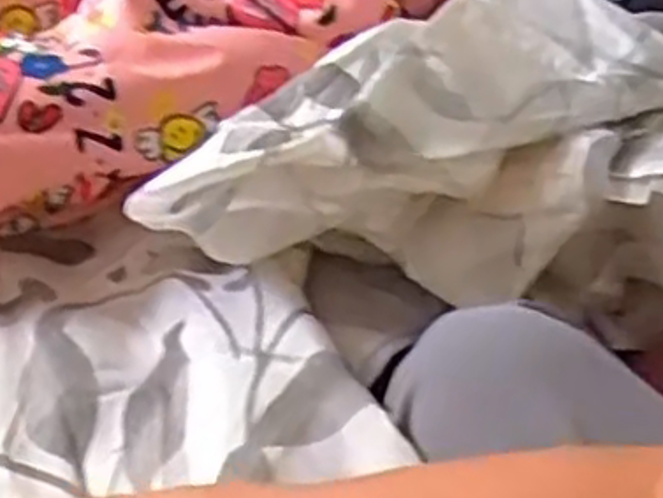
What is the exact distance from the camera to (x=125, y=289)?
0.689m

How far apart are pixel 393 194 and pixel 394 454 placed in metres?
0.139

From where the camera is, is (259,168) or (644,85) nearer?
(259,168)

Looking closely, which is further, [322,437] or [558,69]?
[558,69]

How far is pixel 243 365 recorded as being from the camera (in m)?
0.605

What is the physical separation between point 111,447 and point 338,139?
0.208m

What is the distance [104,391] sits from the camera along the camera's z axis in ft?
2.088

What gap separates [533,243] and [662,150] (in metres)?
0.095

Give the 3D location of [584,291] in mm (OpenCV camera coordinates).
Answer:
(155, 25, 697)

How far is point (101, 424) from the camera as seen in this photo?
24.44 inches

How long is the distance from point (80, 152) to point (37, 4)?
188 millimetres

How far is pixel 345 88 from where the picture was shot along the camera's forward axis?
66.1 cm

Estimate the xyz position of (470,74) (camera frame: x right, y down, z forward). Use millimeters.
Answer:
(83, -105, 662)

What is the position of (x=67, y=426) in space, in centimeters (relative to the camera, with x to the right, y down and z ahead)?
(-14.7, 9.9, 61.7)

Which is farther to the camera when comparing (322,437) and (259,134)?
(259,134)

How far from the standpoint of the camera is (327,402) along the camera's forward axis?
57.8cm

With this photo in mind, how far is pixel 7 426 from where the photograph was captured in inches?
24.11

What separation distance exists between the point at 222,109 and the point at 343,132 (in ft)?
0.423

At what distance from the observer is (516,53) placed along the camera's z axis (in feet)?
2.234

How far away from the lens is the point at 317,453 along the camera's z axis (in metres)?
0.565

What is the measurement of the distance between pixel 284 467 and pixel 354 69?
0.244 m
